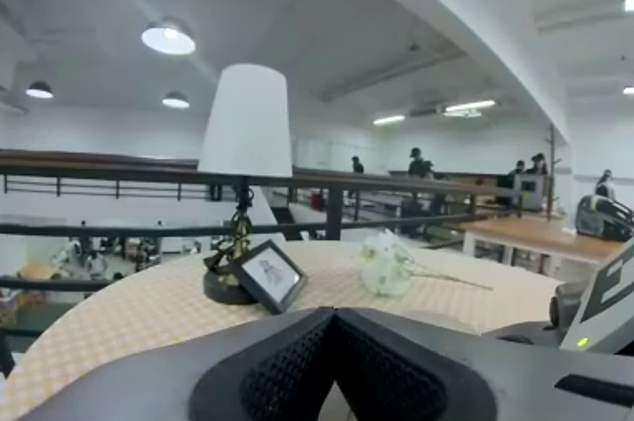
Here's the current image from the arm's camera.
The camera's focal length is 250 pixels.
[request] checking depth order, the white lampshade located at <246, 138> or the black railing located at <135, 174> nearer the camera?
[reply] The white lampshade is in front.
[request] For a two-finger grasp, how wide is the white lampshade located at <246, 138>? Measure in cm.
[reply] Around 11.8 centimetres, I'd say.
